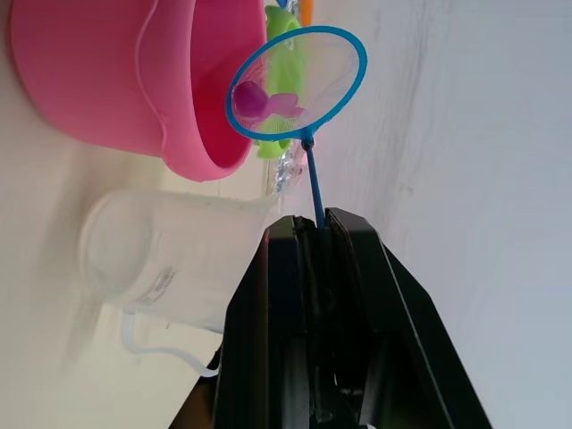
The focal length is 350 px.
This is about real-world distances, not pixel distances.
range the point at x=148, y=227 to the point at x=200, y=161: 6.5 cm
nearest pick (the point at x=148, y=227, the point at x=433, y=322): the point at x=433, y=322
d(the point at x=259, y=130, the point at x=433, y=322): 12.5 cm
